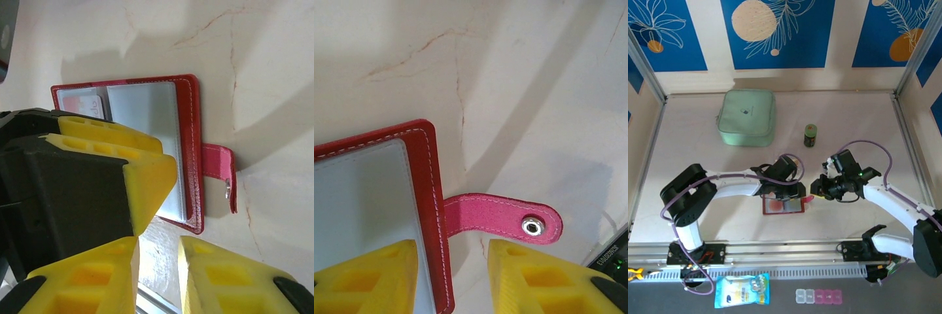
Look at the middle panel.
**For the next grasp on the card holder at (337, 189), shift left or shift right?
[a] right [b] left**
[b] left

